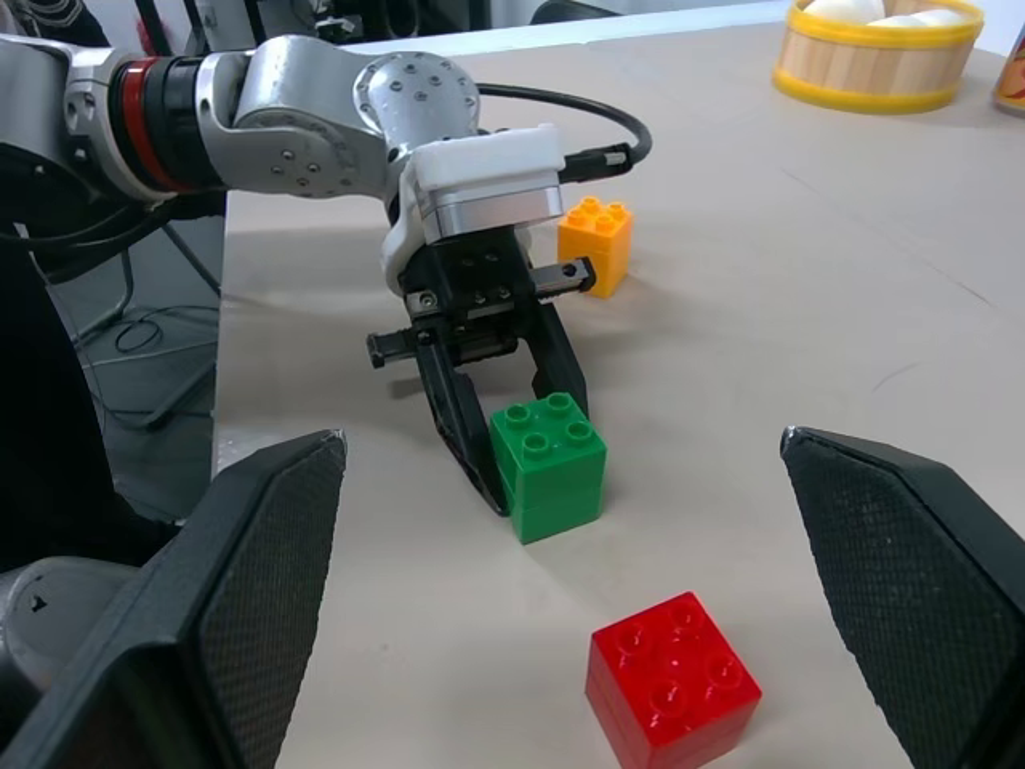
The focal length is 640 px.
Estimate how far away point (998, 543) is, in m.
0.06
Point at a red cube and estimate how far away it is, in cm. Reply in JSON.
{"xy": [675, 697], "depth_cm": 15.0}
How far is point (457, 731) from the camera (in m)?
0.17
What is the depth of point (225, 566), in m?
0.06
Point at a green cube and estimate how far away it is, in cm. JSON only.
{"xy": [550, 452], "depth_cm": 19.9}
